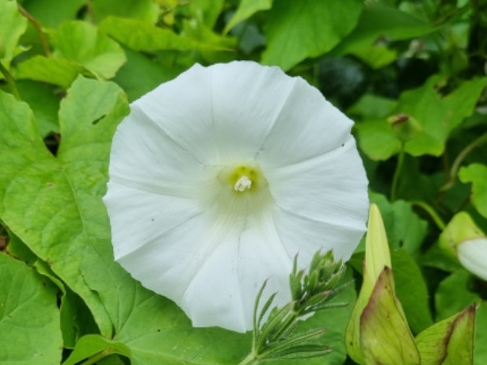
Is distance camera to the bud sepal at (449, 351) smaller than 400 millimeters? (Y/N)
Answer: Y.
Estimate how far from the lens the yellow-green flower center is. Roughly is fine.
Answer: About 290 millimeters from the camera.
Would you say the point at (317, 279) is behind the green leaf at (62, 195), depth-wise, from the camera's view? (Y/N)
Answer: N.
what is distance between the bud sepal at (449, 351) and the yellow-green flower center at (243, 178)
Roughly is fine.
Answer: They're about 75 millimeters apart.
